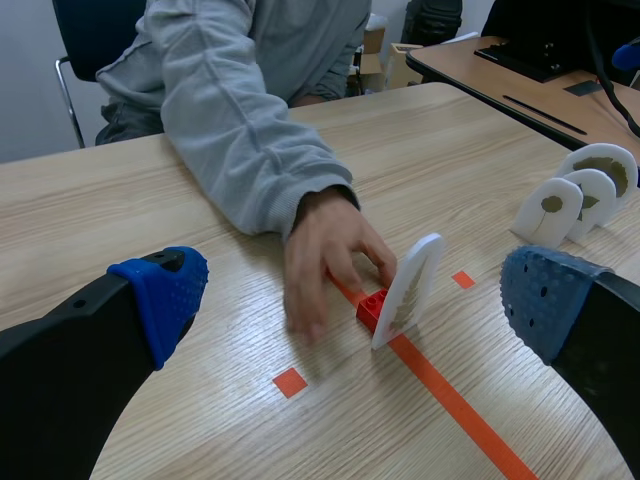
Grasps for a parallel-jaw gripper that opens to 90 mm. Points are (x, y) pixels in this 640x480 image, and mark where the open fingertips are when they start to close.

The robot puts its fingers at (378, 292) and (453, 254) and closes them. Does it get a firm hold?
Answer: Yes

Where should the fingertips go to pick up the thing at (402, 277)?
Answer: [[376, 292], [450, 251]]

